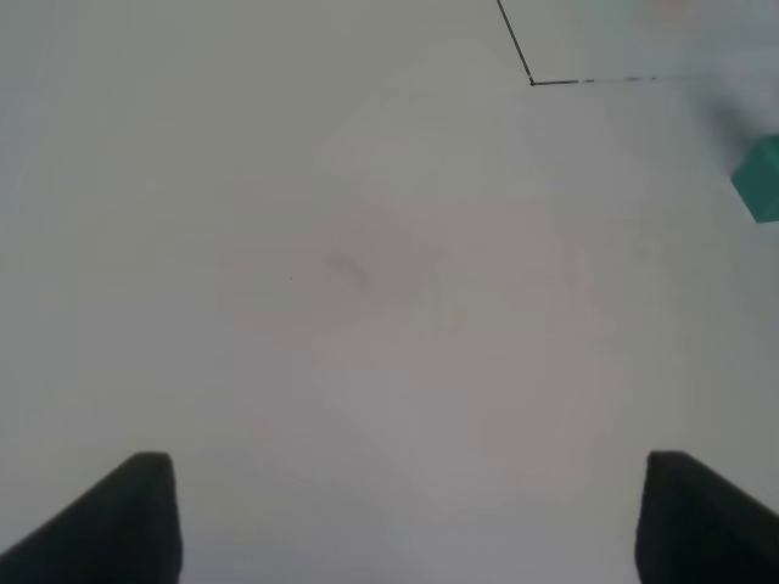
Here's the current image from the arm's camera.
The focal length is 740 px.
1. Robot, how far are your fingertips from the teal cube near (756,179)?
~42.4 cm
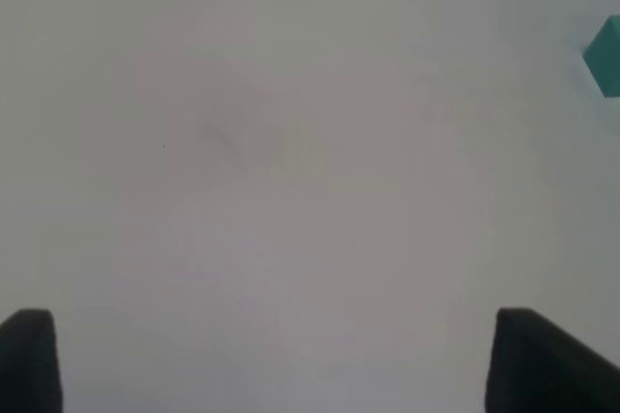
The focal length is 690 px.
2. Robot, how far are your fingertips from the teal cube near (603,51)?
~42.1 cm
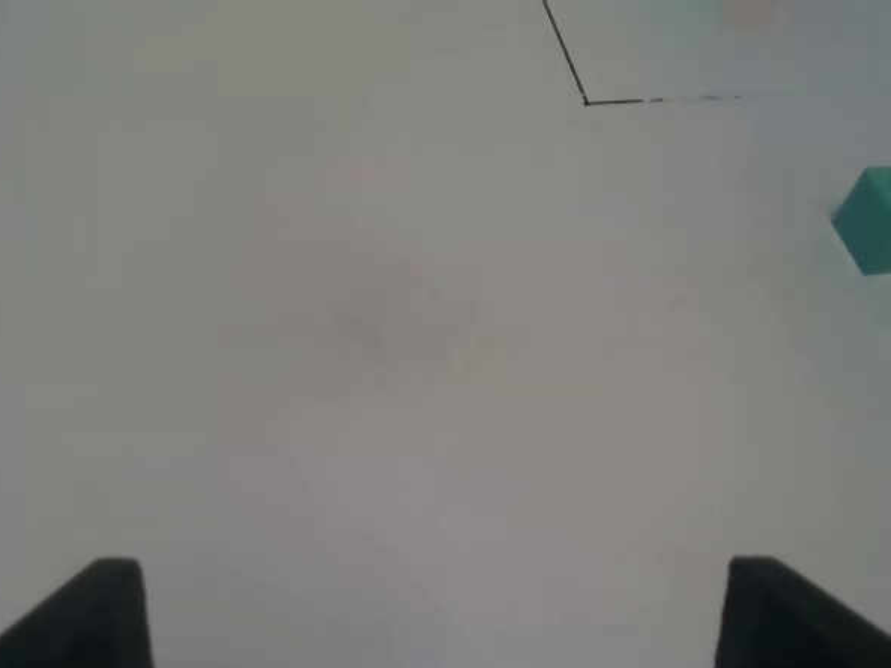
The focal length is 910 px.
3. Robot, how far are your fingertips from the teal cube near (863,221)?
~42.1 cm
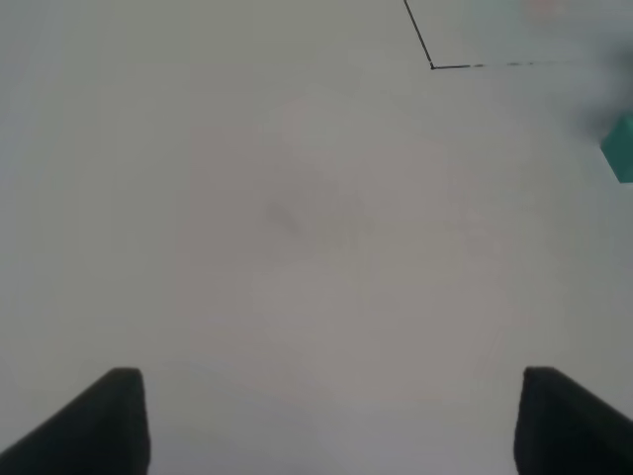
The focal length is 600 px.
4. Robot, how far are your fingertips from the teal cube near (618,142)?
~42.1 cm
